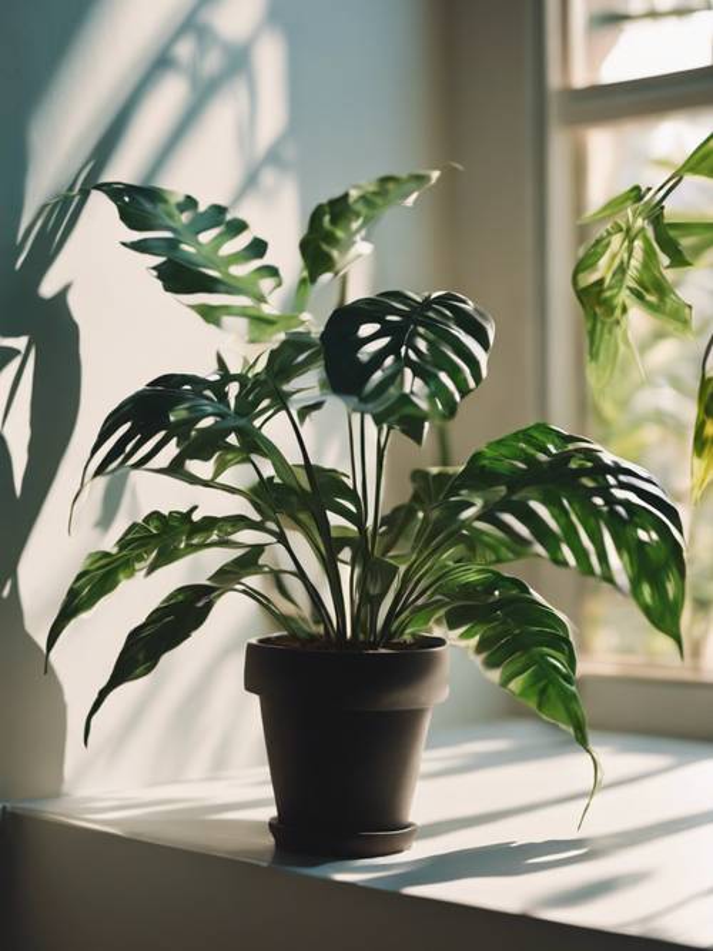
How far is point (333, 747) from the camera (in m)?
1.413
